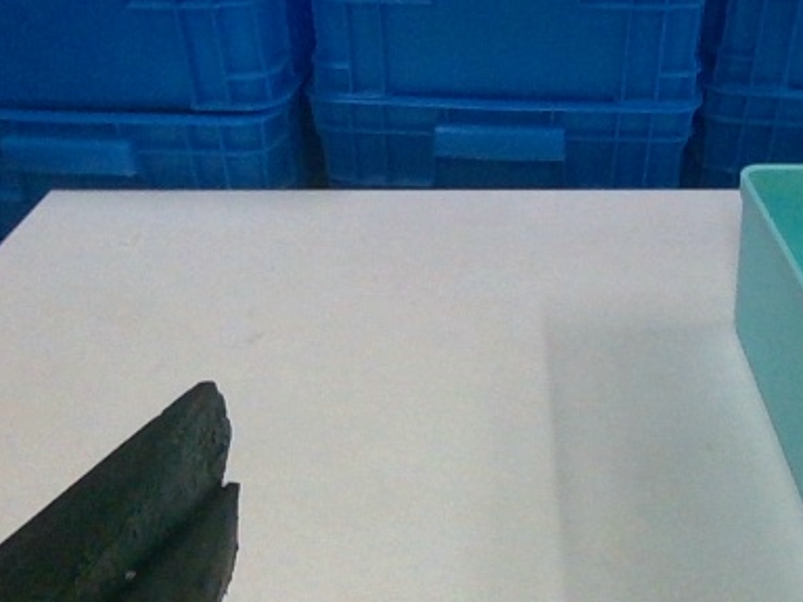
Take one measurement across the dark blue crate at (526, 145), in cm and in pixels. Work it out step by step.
Real span ≈ 29.3 cm
Endpoints: (322, 140), (685, 149)
Span in the image = sqrt((685 - 322)^2 + (149 - 140)^2) = 363 px
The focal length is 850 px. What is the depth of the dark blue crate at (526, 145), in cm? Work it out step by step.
Distance from the camera = focal length * real span / span in the image = 850 * 29.3 / 363 = 68.6 cm
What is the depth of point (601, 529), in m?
0.38
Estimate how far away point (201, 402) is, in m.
0.09
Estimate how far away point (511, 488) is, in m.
0.40
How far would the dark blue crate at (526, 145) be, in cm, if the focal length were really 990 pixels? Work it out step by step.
Distance from the camera = focal length * real span / span in the image = 990 * 29.3 / 363 = 79.9 cm
